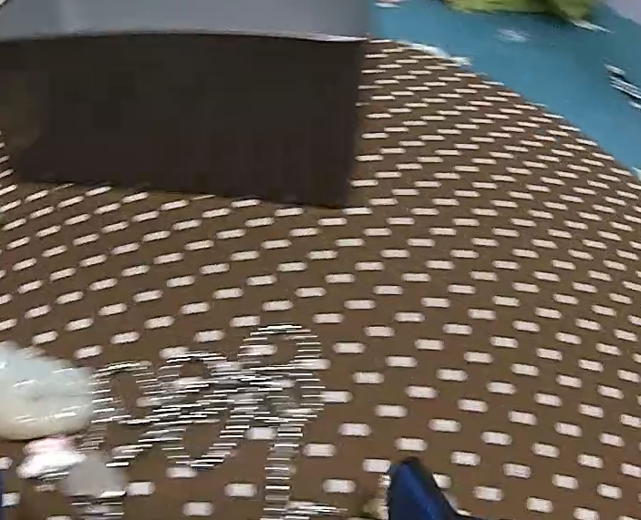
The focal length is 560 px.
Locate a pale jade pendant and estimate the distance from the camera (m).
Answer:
[21,401], 0.137 m

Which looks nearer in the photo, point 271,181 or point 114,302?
point 114,302

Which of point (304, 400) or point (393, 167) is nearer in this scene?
point (304, 400)

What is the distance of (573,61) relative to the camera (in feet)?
3.266

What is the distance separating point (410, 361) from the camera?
16.9 cm

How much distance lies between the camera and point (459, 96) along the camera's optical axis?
28.1 centimetres

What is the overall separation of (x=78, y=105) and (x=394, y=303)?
0.418ft

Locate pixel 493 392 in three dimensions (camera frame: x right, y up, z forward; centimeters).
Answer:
(5.5, -3.9, 16.5)

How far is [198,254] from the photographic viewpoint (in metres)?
0.191

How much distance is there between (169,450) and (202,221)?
8.9 centimetres

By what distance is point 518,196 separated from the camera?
0.756 feet

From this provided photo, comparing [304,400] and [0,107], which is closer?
[304,400]

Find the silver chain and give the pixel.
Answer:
(231,440)

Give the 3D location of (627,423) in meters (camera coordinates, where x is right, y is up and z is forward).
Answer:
(0.105, -0.050, 0.162)

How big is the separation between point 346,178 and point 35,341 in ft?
0.395

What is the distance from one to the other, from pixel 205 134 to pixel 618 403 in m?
0.167

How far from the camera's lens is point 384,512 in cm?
13.6

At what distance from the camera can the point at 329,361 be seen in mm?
166

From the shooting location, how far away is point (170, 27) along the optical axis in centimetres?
16.0
